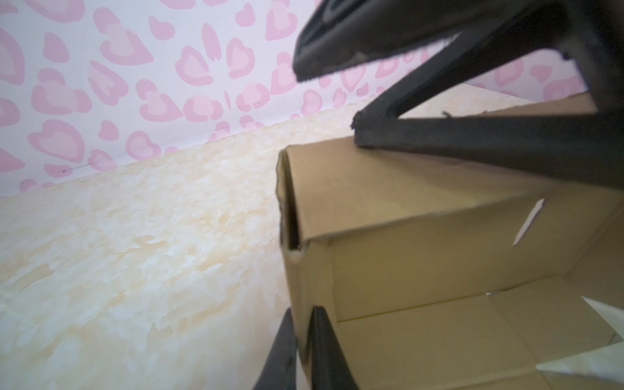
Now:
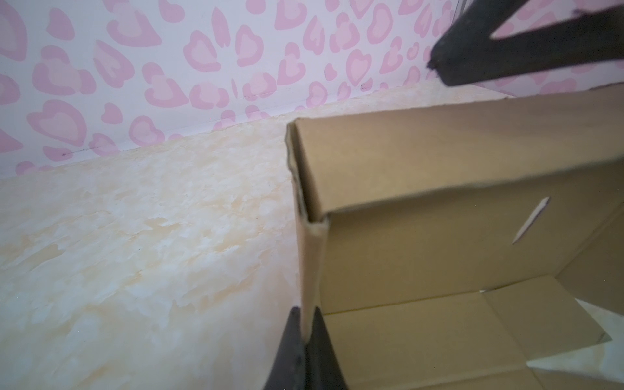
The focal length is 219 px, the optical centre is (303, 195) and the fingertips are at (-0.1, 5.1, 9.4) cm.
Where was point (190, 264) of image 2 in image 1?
[173, 283]
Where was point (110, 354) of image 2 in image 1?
[86, 379]
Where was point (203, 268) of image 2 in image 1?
[185, 289]
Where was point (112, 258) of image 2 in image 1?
[99, 278]
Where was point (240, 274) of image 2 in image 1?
[221, 295]
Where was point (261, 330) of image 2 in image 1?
[235, 355]
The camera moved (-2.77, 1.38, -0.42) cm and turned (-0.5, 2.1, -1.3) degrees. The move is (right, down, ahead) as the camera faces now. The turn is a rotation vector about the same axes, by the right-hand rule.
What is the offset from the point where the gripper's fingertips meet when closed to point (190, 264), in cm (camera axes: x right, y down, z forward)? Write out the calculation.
Match in image 1: (173, 283)
Lens distortion: small
Corrected for the turn = (173, 283) rotated by (0.5, -2.1, 1.3) degrees = (160, 280)
Shift in x = 160 - 190 = -30 px
Pixels from centre = 160 - 303 = -143 px
Depth = (focal length · move right - pixels from centre · move ahead) / shift = (219 · (-2.77) - (-143) · (-0.42)) / (-30) = (-606.63 - 60.06) / (-30) = -666.69 / (-30) = 22.2 cm
Right of the camera ≈ -11.5 cm
Down from the camera ≈ 6.6 cm
Offset = (right, down, depth) - fingertips = (-11.5, 6.6, 22.2) - (-0.1, 5.1, 9.4) = (-11.4, 1.5, 12.8) cm
If I closed now, would that point be between the fingertips? no
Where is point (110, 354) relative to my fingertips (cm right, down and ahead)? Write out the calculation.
Match in image 1: (86, 379)
Lens distortion: small
Corrected for the turn = (86, 379) rotated by (0.5, -2.1, 1.3) degrees = (67, 378)
Shift in x = 67 - 110 = -43 px
Pixels from centre = 67 - 303 = -236 px
Depth = (focal length · move right - pixels from centre · move ahead) / shift = (219 · (-2.77) - (-236) · (-0.42)) / (-43) = (-606.63 - 99.12) / (-43) = -705.75 / (-43) = 16.4 cm
Right of the camera ≈ -14.6 cm
Down from the camera ≈ 11.2 cm
Offset = (right, down, depth) - fingertips = (-14.6, 11.2, 16.4) - (-0.1, 5.1, 9.4) = (-14.5, 6.1, 7.0) cm
If I closed now, would that point be between the fingertips? no
